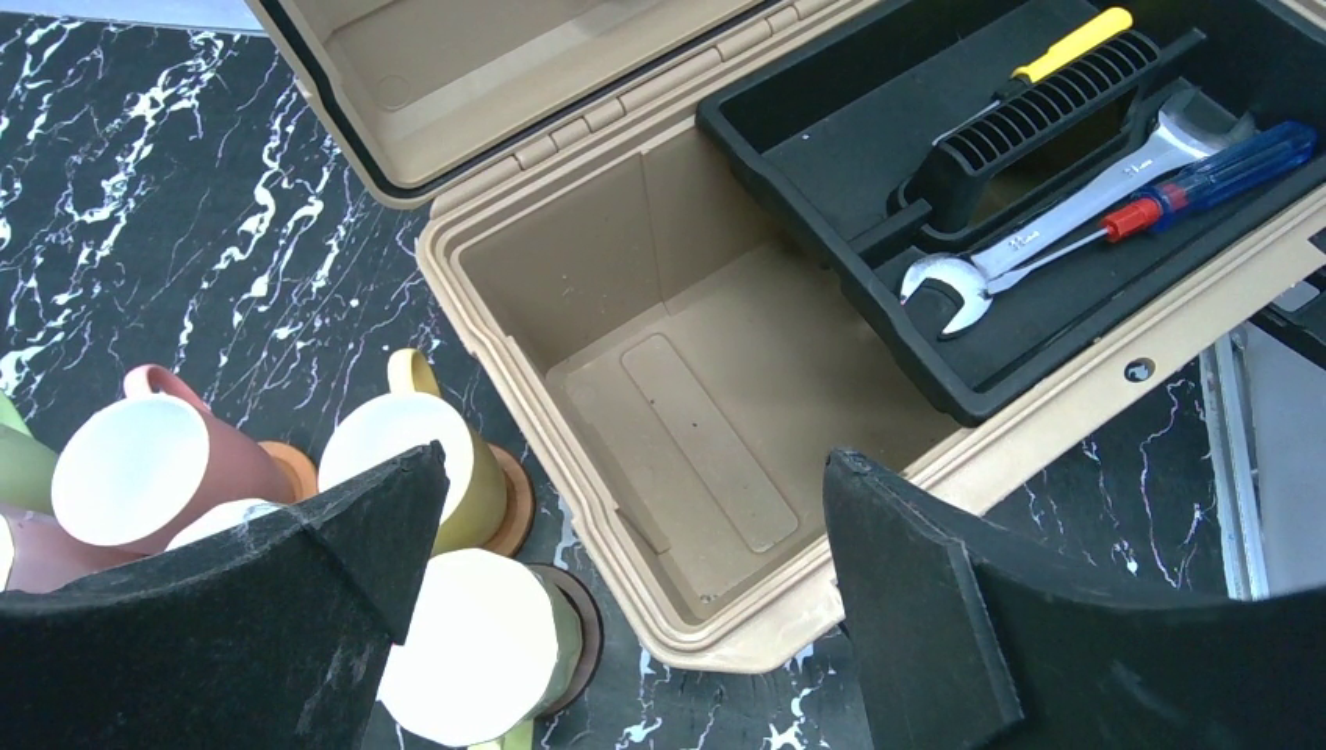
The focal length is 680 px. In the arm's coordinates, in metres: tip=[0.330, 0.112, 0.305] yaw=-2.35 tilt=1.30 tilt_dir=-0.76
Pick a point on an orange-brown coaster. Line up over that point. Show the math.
Orange-brown coaster: at (291, 461)
Going straight down, the gripper lands at: (688, 603)
Error right in the picture ≈ -0.265 m
Error up in the picture ≈ 0.095 m
Picture right, in the arm's axes = (cos(yaw), sin(yaw)) = (cos(-2.35), sin(-2.35)) = (-0.703, -0.711)
Picture up, in the arm's axes = (-sin(yaw), cos(yaw)) = (0.711, -0.703)
Move = error right × picture right + error up × picture up = -0.265 × (-0.703, -0.711) + 0.095 × (0.711, -0.703) = (0.254, 0.122) m
Goal = tip + move = (0.330, 0.112) + (0.254, 0.122) = (0.584, 0.234) m
Distance to move = √(0.254² + 0.122²) = 0.282 m
Lined up already (within 0.02 m)? 0.282 ≥ 0.02, so no
